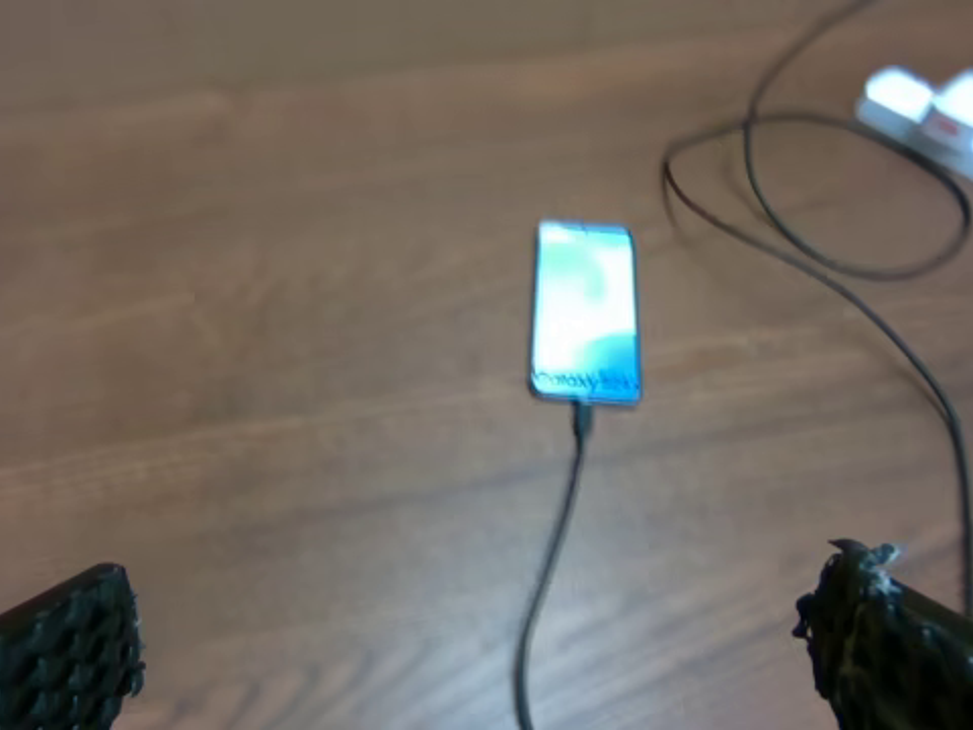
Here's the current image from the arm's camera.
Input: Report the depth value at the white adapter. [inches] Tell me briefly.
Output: Relative to the camera, the white adapter sits at a depth of 21.5 in.
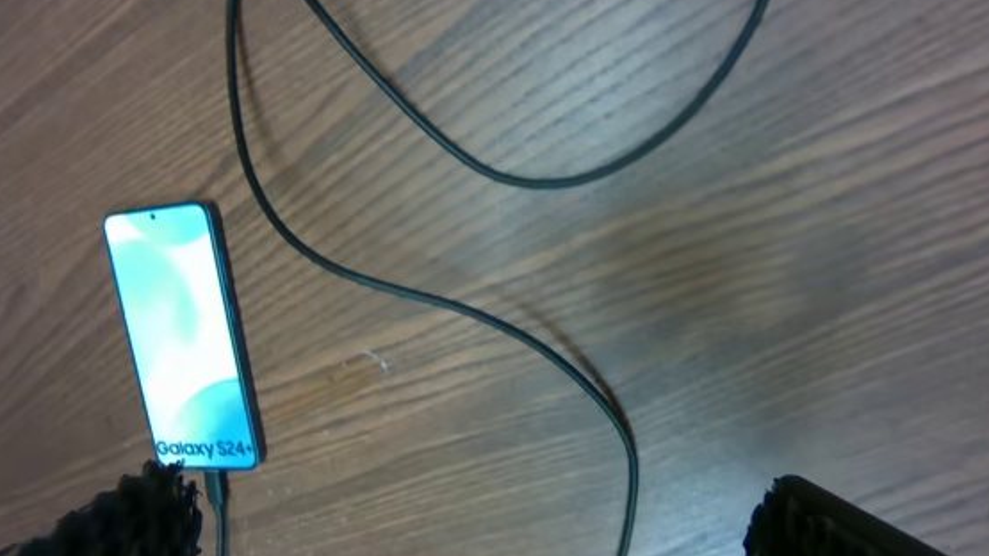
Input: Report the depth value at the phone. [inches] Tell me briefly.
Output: Relative to the camera, the phone sits at a depth of 12.7 in.
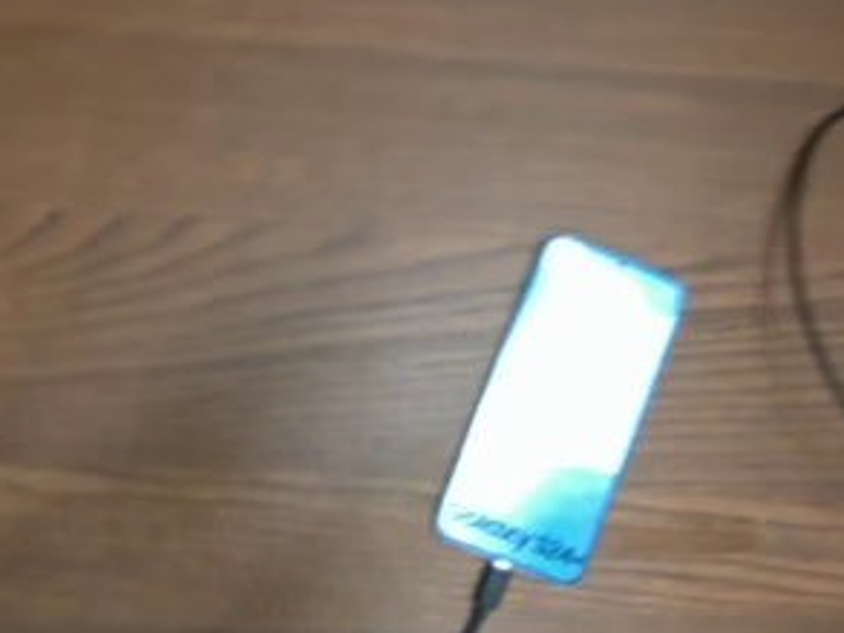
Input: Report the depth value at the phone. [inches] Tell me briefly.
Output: Relative to the camera, the phone sits at a depth of 17.7 in.
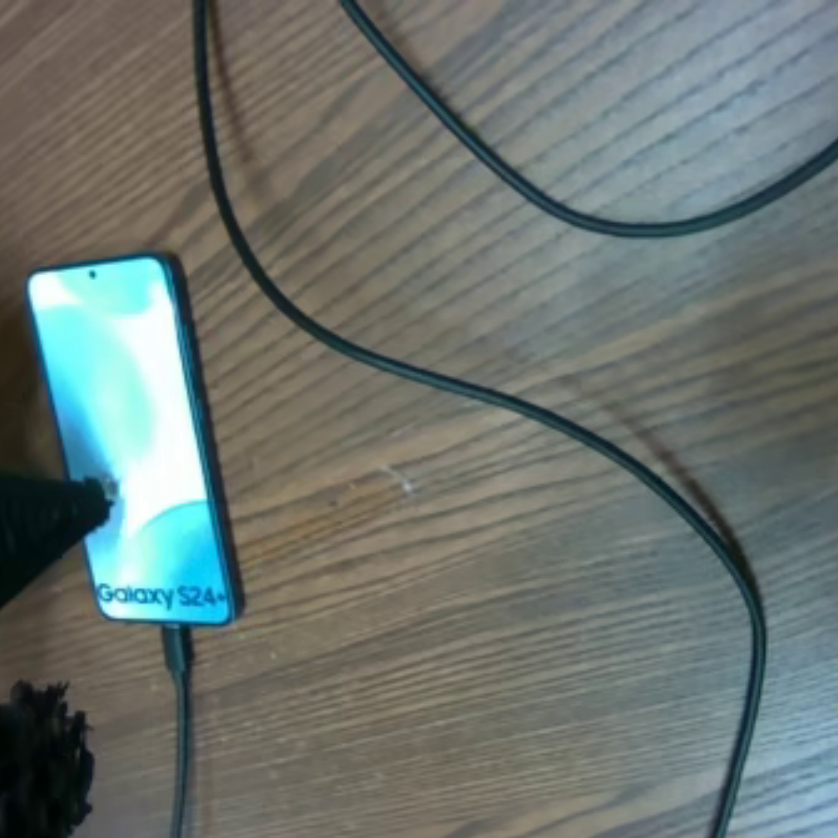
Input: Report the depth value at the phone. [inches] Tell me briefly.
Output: Relative to the camera, the phone sits at a depth of 12.9 in.
